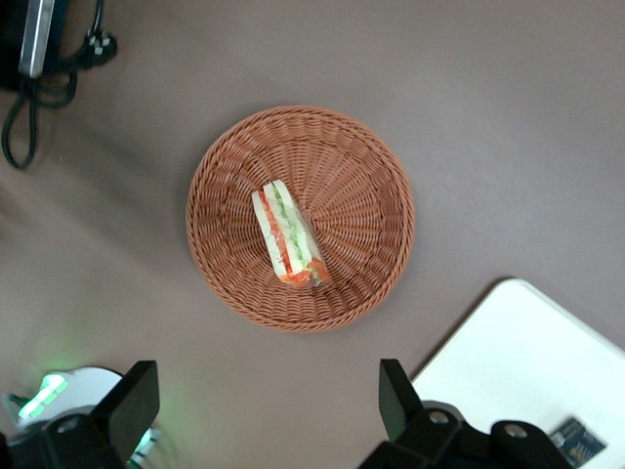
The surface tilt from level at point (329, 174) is 2°.
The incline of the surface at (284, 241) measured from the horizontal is 49°.
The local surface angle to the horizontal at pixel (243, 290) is 59°.
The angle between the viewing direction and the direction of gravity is 12°.
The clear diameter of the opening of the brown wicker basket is 10.7in.
